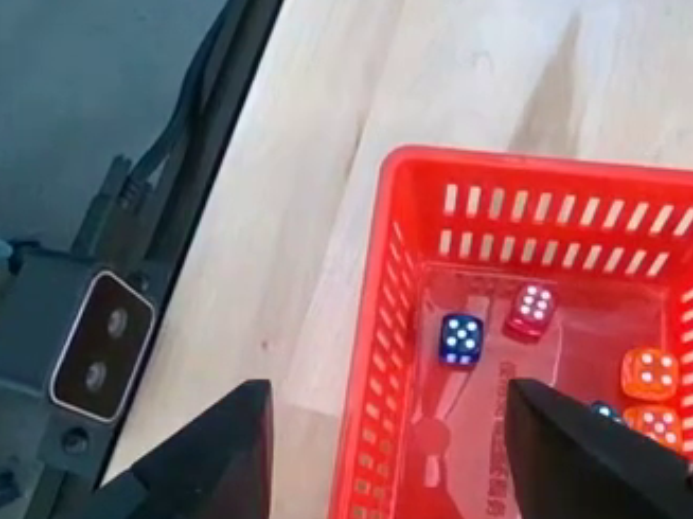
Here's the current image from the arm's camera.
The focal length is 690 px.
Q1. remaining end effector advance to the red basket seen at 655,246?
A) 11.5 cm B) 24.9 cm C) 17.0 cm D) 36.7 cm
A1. A)

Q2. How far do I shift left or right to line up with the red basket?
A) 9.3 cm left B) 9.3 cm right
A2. B)

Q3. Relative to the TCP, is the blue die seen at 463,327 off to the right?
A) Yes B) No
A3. A)

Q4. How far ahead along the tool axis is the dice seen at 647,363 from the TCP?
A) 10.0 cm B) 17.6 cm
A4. A)

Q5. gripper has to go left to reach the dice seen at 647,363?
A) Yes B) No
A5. B)

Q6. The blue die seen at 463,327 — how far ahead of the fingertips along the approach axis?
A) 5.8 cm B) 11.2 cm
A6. B)

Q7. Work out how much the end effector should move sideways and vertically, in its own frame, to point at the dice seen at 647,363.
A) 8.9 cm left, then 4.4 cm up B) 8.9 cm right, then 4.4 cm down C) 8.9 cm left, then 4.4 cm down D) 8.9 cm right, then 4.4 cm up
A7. B)

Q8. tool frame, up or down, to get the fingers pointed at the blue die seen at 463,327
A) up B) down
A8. B)

